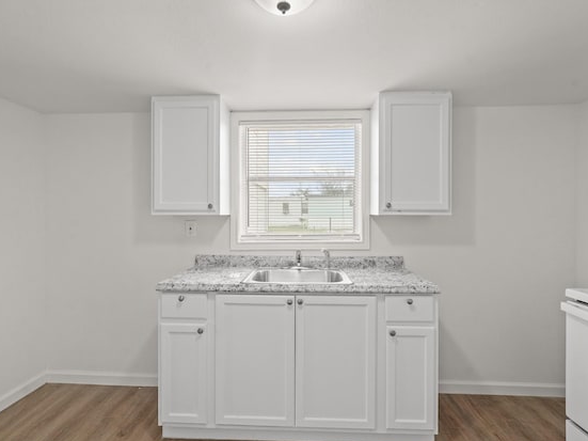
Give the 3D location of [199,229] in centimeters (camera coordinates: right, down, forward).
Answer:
(-77, 7, 301)

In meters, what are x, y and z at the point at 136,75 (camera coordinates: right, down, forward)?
(-0.96, -0.89, 2.27)

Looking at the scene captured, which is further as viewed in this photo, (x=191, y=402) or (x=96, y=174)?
(x=96, y=174)

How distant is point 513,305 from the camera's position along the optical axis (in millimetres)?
2892

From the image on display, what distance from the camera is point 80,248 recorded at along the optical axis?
10.1 feet

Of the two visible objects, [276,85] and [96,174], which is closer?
[276,85]

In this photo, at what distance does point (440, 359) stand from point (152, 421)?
2145 mm

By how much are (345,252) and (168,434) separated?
5.67 ft

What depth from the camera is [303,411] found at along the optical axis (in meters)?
2.23

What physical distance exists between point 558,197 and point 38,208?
4093 mm

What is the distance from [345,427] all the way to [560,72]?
2460 millimetres

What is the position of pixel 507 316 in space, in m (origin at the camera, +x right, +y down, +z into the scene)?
(1.65, 0.74, 2.90)

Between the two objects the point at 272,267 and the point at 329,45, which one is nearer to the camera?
the point at 329,45

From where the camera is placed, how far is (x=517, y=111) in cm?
287

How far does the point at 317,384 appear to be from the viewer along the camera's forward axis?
2230mm

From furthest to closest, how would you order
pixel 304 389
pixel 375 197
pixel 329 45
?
pixel 375 197 > pixel 304 389 > pixel 329 45

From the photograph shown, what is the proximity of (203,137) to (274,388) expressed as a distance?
173 cm

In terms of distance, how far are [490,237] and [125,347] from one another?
9.98 feet

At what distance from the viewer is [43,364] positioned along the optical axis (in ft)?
9.95

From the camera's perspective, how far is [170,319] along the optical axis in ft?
7.48

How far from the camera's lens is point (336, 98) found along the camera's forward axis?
271cm

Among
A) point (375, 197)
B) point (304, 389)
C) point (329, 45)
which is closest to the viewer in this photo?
point (329, 45)

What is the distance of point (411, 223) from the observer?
2.94m
